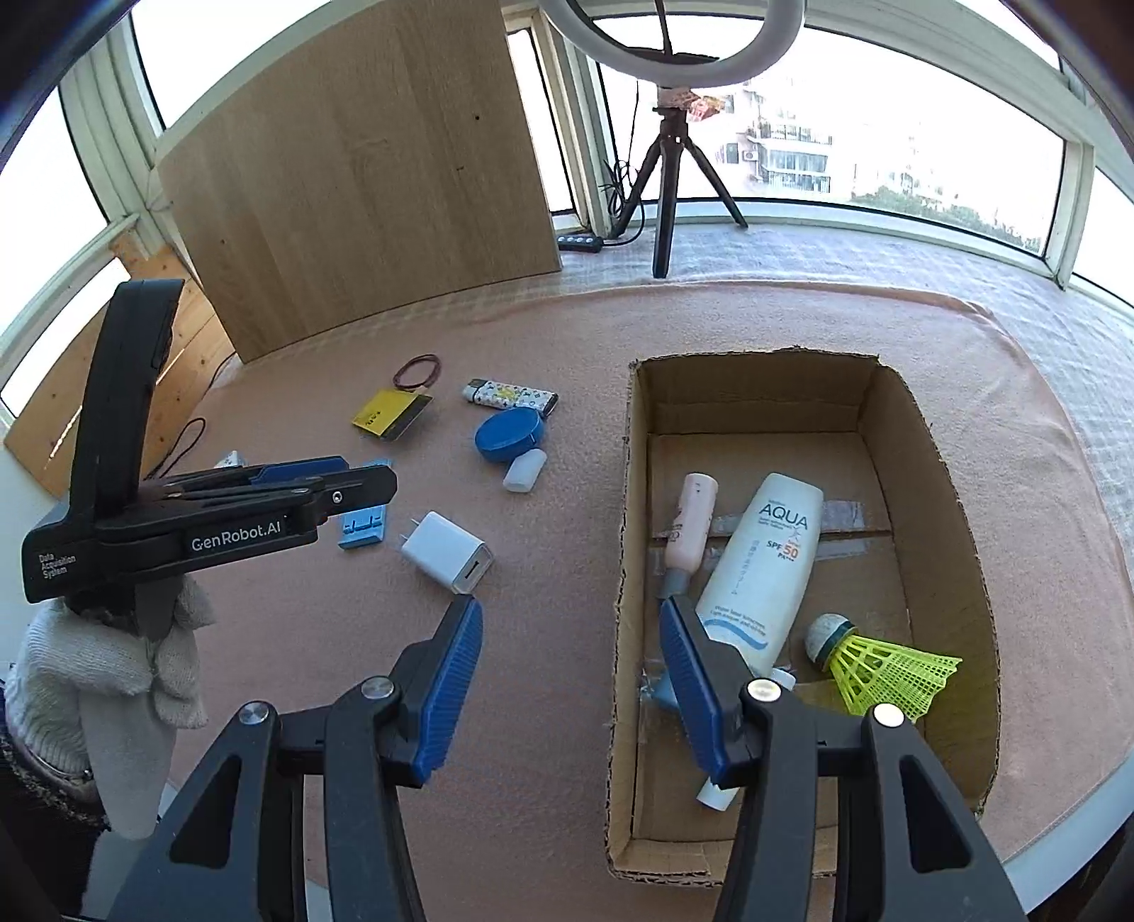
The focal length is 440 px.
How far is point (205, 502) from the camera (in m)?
0.11
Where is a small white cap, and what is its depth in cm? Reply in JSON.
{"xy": [718, 798], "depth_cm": 14.7}
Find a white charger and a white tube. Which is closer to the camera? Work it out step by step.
White charger: at (451, 555), depth ~ 24.6 cm
White tube: at (753, 593), depth ~ 18.4 cm
Compare the depths: 18.4 < 24.6
Closer to the camera: white tube
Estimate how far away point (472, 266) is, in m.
0.46
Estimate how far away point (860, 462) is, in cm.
23.9
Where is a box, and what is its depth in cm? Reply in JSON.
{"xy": [840, 424], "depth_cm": 25.2}
